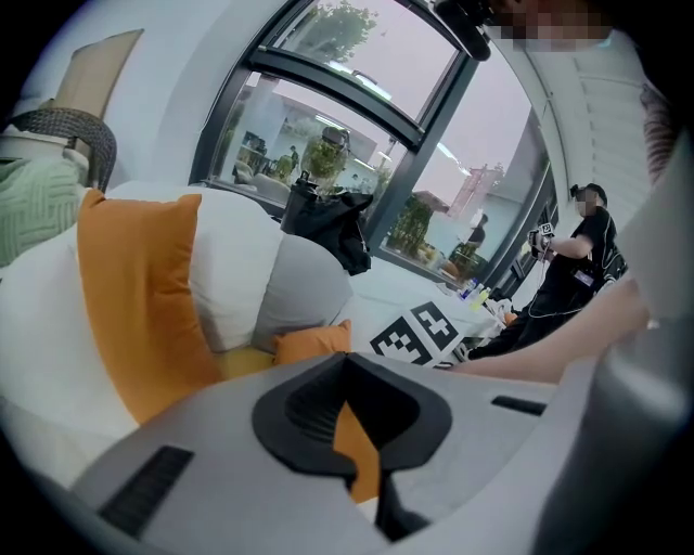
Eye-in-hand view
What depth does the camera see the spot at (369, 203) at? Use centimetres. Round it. About 58 cm.
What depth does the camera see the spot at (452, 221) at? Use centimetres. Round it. About 101 cm.
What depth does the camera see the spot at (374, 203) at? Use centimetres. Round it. About 83 cm.
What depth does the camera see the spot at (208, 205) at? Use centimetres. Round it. About 28 cm.
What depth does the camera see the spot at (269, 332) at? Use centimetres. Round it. About 38 cm.
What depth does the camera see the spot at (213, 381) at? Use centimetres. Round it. About 22 cm.
